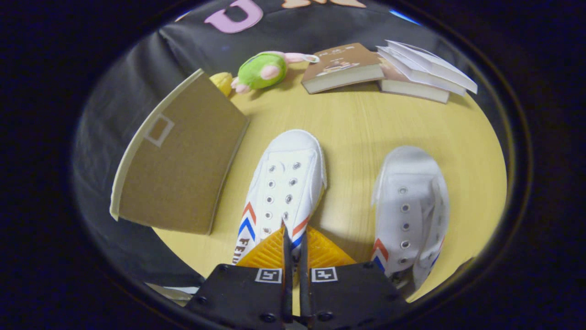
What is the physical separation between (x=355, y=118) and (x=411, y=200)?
0.177 metres

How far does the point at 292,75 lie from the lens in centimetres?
35.4

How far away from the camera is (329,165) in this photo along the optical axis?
8.13 inches

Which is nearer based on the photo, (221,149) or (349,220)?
(349,220)

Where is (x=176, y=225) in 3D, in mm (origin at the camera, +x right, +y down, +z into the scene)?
(-175, 91, 153)

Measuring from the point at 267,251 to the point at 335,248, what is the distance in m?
0.051

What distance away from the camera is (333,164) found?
0.204m

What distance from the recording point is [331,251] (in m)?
0.092

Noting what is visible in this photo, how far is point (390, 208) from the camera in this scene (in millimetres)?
116

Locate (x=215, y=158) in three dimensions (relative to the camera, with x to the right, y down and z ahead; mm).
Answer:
(-139, -24, 231)

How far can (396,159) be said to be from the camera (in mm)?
134

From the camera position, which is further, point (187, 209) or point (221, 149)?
point (221, 149)

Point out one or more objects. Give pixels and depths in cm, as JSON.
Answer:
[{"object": "pale wooden table", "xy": [366, 133], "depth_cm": 20.6}, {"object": "plush toy", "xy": [263, 69], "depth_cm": 26.6}, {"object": "storage box", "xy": [178, 156], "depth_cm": 16.3}]

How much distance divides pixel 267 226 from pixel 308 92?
0.295 meters

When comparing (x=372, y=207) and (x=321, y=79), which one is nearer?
(x=372, y=207)

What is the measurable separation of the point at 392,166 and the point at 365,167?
53mm

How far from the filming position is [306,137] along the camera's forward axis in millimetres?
169

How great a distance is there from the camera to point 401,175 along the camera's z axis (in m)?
0.126
